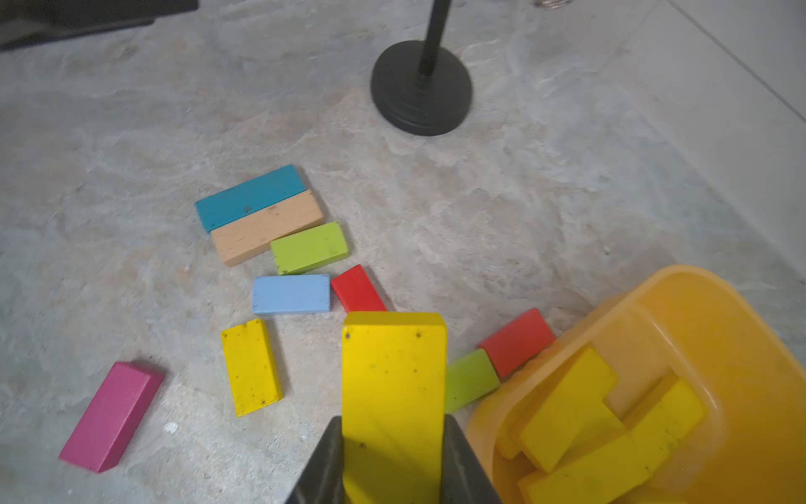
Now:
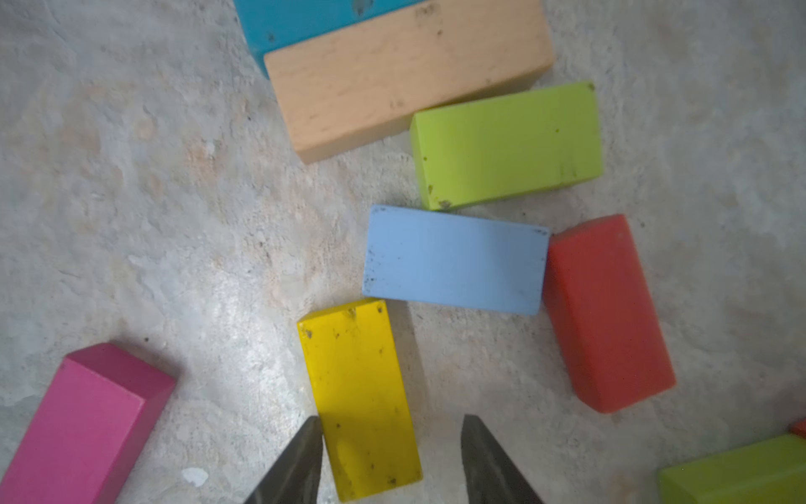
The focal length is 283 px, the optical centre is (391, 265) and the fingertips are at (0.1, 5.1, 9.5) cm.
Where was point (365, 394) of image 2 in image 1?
[250, 361]
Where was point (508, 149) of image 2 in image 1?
[308, 248]
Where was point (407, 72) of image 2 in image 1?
[266, 228]
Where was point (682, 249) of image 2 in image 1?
[402, 274]
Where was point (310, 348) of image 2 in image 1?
[225, 342]
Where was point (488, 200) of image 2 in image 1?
[306, 268]
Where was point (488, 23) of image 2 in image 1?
[295, 208]
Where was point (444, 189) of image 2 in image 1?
[284, 266]
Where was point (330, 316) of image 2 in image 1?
[235, 327]
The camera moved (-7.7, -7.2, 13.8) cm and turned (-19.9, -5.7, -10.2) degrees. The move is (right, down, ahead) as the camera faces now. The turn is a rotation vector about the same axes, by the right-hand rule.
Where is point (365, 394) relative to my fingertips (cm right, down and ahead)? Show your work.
Same point in image 1: (250, 361)
Lens distortion: small
Without the rotation = (250, 361) rotated by (19.9, 5.7, 10.2) degrees = (283, 236)
Parallax in y = 236 - 394 = -158 px
Pixels from centre = 236 - 265 = -29 px
Depth = (focal length * move down - pixels from centre * move ahead) / parallax = (283 * (-7.2) - (-29) * 13.8) / (-158) = (-2037.6 - (-400.2)) / (-158) = -1637.4 / (-158) = 10.4 cm
Right of the camera ≈ -1.0 cm
Down from the camera ≈ 4.4 cm
Offset = (right, down, depth) - fingertips = (-1.0, 4.4, 10.4) - (0.1, 5.1, 9.5) = (-1.1, -0.7, 0.9) cm
If I closed now, would that point be between the fingertips? maybe
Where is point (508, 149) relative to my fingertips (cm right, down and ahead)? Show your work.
Same point in image 1: (308, 248)
Lens distortion: small
Without the rotation = (308, 248) rotated by (19.9, 5.7, 10.2) degrees = (345, 132)
Parallax in x = 345 - 508 = -163 px
Pixels from centre = 345 - 391 = -46 px
Depth = (focal length * move right - pixels from centre * move ahead) / parallax = (283 * (-7.7) - (-46) * 13.8) / (-163) = (-2179.1 - (-634.8)) / (-163) = -1544.3 / (-163) = 9.5 cm
Right of the camera ≈ 3.9 cm
Down from the camera ≈ -3.6 cm
Offset = (right, down, depth) - fingertips = (3.9, -3.6, 9.5) - (0.1, 5.1, 9.5) = (3.8, -8.7, 0.0) cm
If I closed now, would that point be between the fingertips? no
